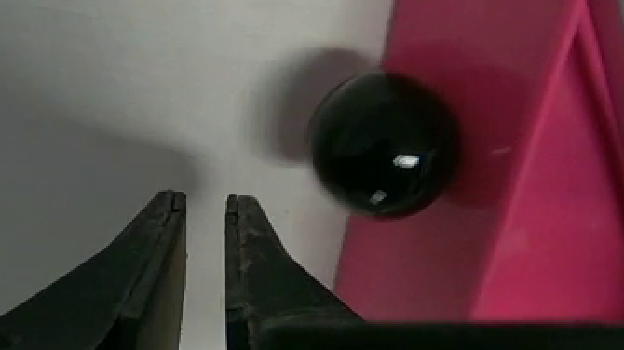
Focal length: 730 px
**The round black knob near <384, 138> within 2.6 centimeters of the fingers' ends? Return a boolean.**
False

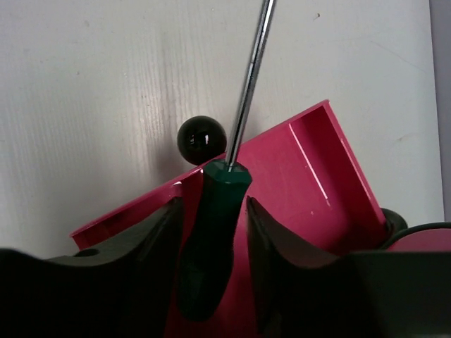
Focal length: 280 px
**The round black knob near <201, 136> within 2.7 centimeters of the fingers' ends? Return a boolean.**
False

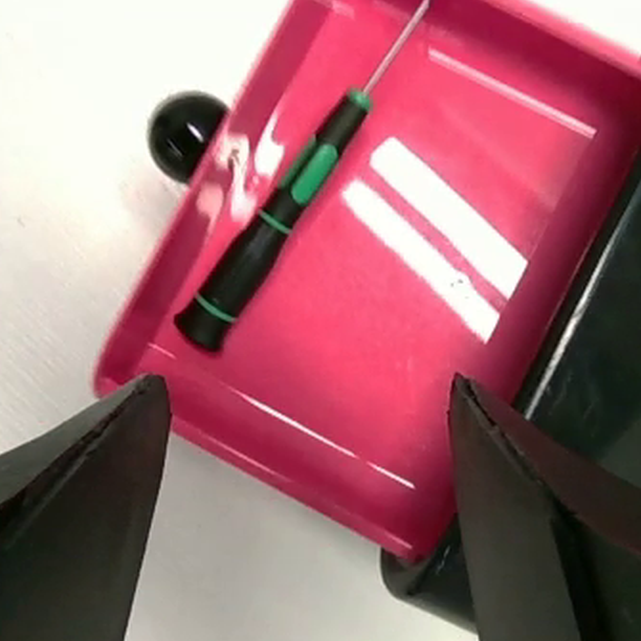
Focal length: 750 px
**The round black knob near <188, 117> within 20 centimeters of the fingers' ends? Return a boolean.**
True

